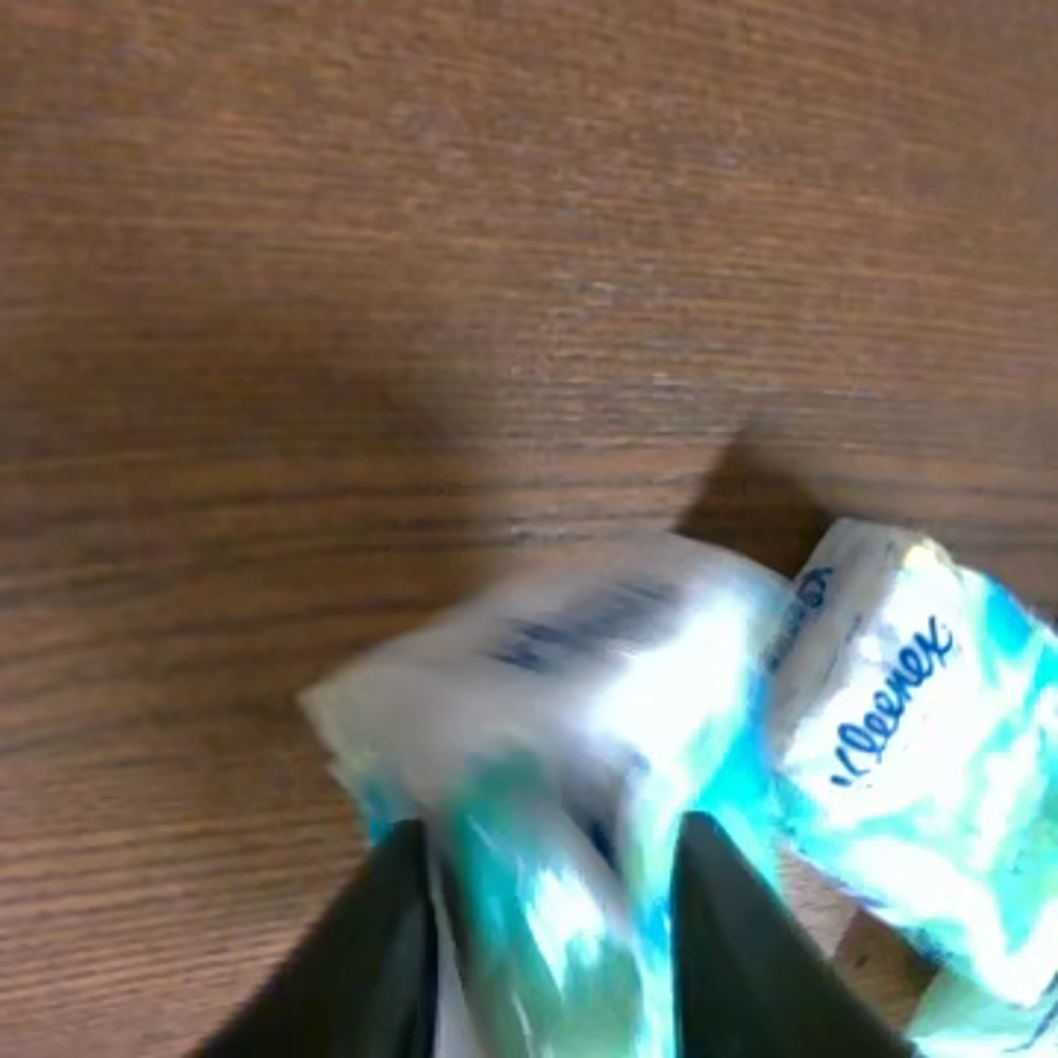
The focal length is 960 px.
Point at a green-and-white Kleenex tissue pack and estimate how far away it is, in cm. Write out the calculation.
Location: (974, 765)
Edges: (853, 890), (1028, 614)
Size in pixels = sqrt((1028 - 853)^2 + (890 - 614)^2) = 327 px
Actual size: about 5.3 cm
Distance from the camera = focal length * actual size / size in pixels = 960 * 5.3 / 327 = 15.6 cm
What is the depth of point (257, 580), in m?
0.134
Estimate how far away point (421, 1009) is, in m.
0.085
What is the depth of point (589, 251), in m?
0.150
